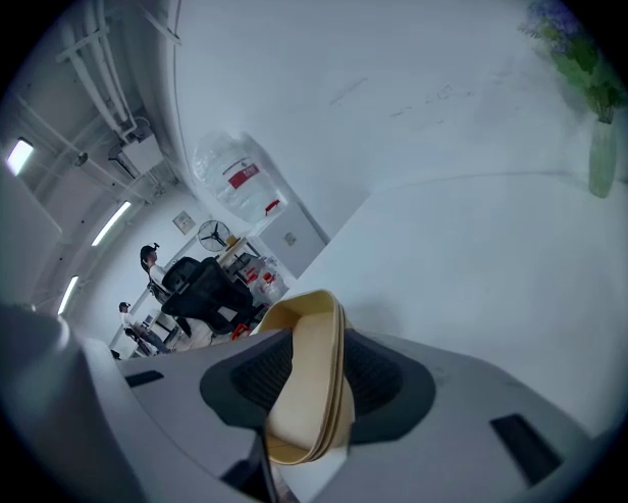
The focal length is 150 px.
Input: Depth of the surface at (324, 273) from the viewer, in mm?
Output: About 324 millimeters
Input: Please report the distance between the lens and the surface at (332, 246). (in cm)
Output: About 39.1 centimeters
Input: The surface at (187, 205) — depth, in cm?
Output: About 379.7 centimeters
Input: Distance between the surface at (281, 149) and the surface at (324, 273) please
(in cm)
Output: About 60.8 centimeters
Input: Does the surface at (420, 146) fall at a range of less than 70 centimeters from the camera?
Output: Yes
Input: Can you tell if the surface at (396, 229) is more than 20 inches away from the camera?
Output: No
